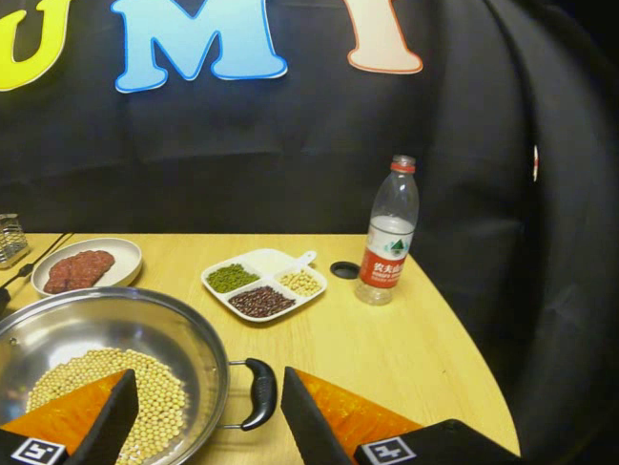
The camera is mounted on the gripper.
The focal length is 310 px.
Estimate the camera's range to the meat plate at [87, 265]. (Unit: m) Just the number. 0.415
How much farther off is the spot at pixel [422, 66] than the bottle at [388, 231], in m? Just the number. 0.170
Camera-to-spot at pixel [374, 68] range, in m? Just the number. 0.555
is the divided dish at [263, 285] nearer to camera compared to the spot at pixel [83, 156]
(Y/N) Y
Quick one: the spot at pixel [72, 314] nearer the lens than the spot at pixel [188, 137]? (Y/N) Y
